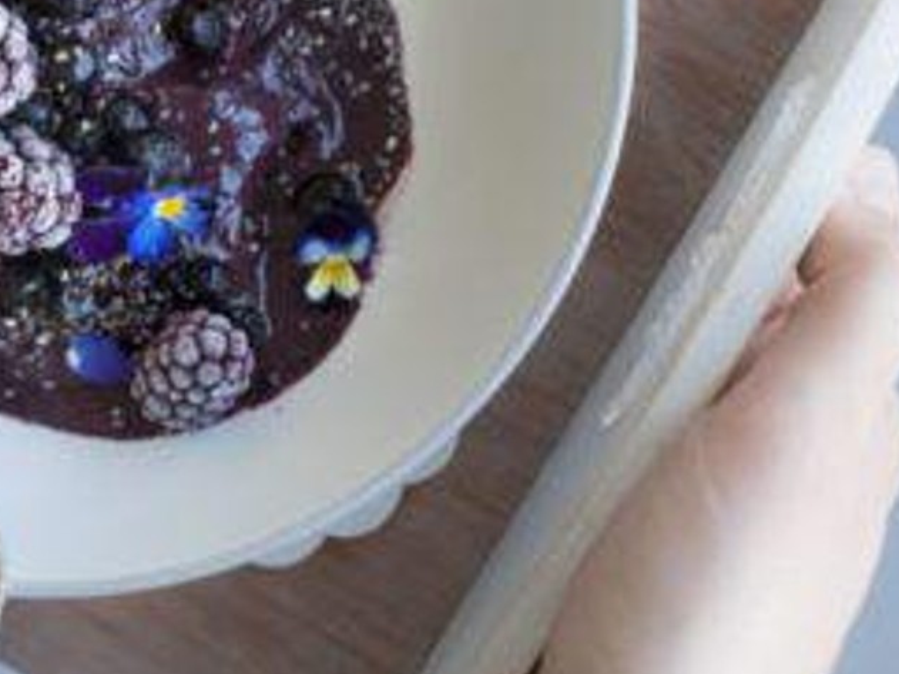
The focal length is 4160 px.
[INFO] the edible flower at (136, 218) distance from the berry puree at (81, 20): 3.1 centimeters
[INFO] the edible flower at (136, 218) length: 1.9 centimeters
